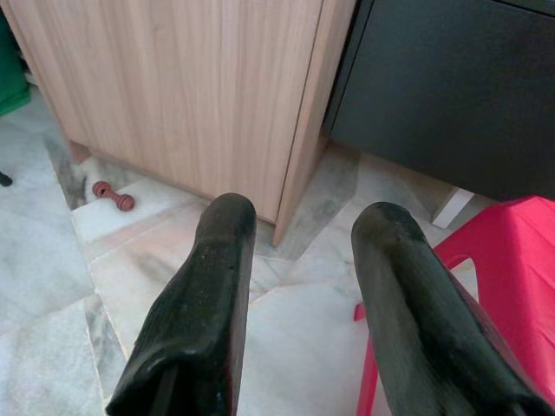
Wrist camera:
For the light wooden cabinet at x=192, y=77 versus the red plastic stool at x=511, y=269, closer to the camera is the red plastic stool.
